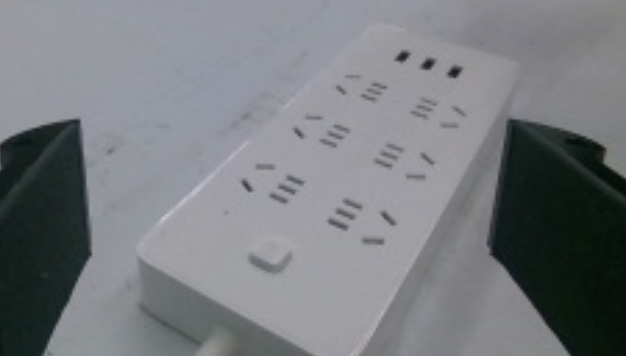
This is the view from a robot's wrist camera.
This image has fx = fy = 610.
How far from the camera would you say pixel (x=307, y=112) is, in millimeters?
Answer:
~281 millimeters.
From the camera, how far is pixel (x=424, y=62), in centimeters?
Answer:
~32.4 centimeters.
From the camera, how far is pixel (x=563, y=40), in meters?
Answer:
~0.420 meters.
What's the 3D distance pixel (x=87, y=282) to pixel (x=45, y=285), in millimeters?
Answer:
~158 millimeters.
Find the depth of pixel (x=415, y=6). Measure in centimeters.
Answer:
~44.7 centimeters.
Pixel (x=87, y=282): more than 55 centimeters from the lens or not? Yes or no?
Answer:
No.
